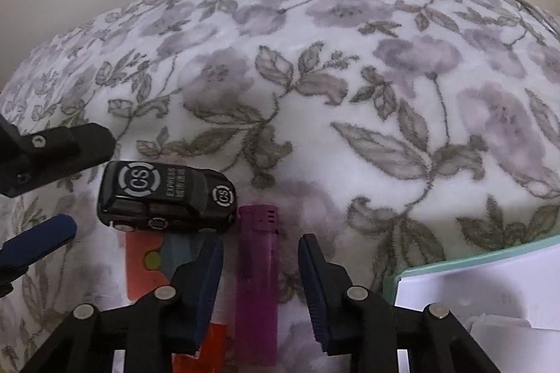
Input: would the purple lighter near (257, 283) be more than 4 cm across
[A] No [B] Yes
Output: [A] No
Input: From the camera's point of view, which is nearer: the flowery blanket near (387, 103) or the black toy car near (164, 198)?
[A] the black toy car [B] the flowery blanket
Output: [A] the black toy car
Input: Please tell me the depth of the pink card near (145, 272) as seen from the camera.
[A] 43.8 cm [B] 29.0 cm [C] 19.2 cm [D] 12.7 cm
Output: [D] 12.7 cm
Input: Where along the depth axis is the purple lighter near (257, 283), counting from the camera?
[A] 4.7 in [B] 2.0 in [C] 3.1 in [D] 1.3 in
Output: [A] 4.7 in
